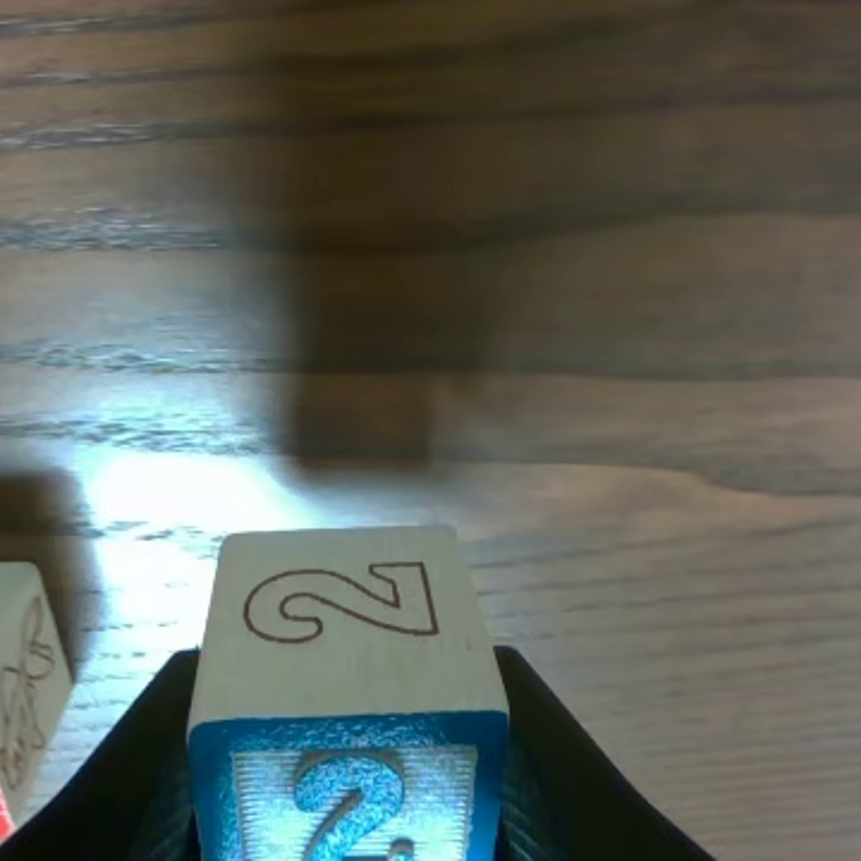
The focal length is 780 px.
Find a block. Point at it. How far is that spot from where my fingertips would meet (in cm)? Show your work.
Where the fingertips would meet: pixel (333, 712), depth ≈ 9.5 cm
Block: pixel (350, 697), depth ≈ 7.1 cm
Forward = object depth − fingertip depth = 7.1 − 9.5 = -2.4 cm
Right of the fingertips ≈ 0.2 cm
Down from the fingertips ≈ -1.0 cm
Distance = √(forward² + right² + down²) = √((-2.4)² + 0.2² + (-1.0)²) = 2.6 cm
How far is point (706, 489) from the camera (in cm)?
12.7
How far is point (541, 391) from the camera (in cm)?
11.9
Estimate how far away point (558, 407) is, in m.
0.121
